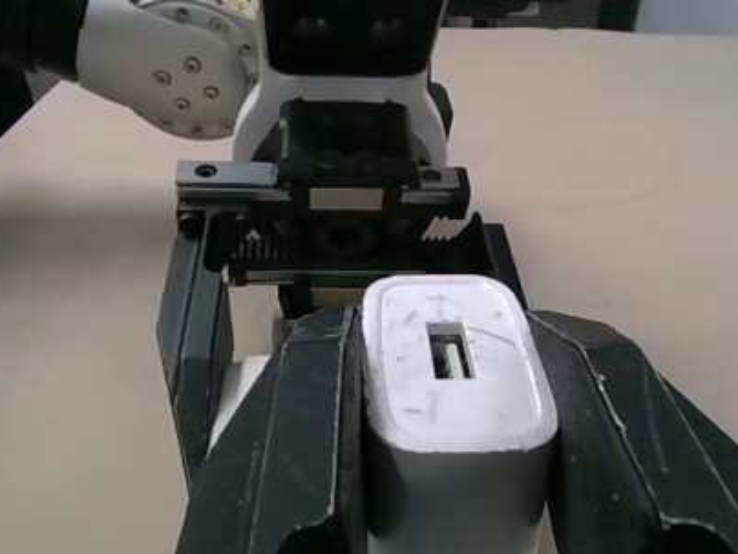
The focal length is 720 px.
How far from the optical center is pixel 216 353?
16.3 centimetres

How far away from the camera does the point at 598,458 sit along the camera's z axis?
6.8 centimetres

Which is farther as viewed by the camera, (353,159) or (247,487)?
(353,159)

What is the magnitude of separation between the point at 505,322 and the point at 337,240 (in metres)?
0.10

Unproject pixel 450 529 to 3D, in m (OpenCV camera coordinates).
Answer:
(0.009, 0.029, 0.082)

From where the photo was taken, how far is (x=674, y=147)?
40.0 cm

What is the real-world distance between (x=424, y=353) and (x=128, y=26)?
206 mm

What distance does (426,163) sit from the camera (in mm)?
207

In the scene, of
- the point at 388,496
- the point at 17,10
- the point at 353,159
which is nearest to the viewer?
the point at 388,496

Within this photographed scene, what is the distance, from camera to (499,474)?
0.08 metres

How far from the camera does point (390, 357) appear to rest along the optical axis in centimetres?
8.7

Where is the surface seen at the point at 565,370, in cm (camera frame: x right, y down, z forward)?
(2.2, 1.0, 7.9)

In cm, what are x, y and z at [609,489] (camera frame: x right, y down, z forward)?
(2.2, 1.9, 6.6)

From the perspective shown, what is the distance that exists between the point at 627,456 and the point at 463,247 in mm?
134

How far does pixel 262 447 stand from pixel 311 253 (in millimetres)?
127

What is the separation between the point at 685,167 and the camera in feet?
1.23

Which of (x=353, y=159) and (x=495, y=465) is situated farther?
(x=353, y=159)

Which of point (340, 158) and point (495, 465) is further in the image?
point (340, 158)

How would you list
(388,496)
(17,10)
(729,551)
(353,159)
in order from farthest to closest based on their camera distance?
(17,10) → (353,159) → (388,496) → (729,551)

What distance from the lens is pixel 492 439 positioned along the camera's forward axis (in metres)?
0.08

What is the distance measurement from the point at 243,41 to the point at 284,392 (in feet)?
0.68

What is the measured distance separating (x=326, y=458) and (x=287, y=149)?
12.5 cm

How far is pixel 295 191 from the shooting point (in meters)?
0.17
